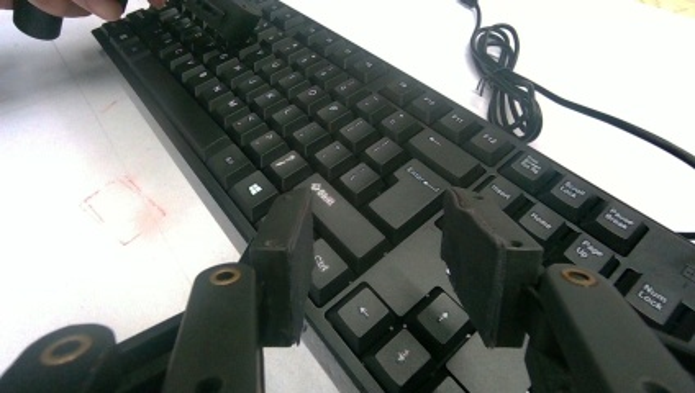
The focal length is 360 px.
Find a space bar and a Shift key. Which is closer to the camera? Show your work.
Space bar: pixel (205, 136), depth ≈ 18.3 cm
Shift key: pixel (356, 239), depth ≈ 14.0 cm
Compare the depths: 14.0 < 18.3
Closer to the camera: Shift key
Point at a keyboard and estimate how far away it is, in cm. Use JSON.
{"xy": [286, 112], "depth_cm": 18.7}
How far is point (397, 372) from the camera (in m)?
0.111
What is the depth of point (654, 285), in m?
0.122
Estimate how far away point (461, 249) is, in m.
0.089
